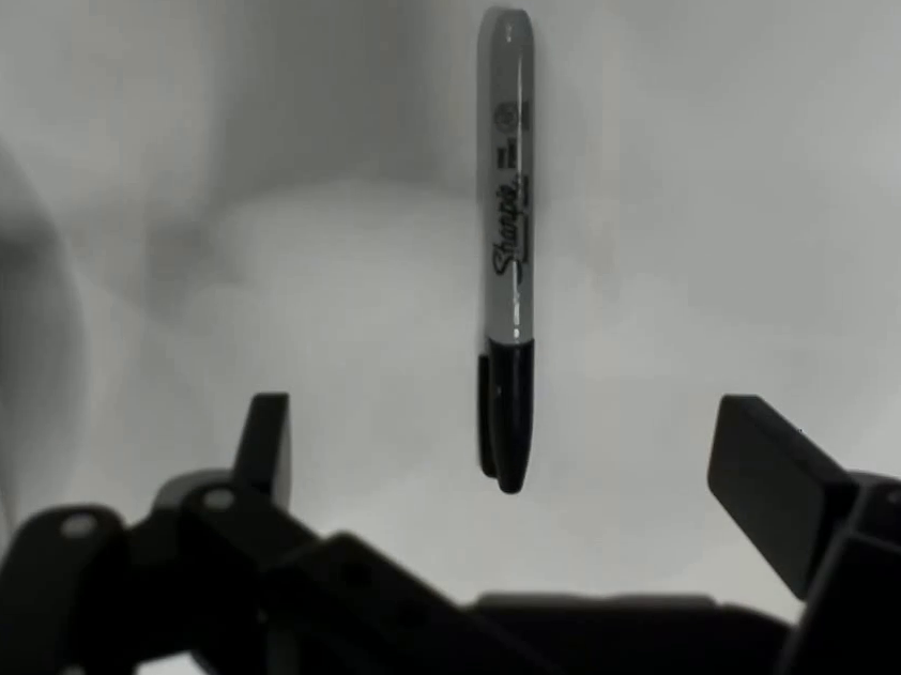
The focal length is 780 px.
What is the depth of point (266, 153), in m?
0.200
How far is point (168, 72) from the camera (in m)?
0.189
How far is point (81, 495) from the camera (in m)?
0.229
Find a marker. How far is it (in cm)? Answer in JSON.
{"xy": [510, 214], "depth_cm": 20.6}
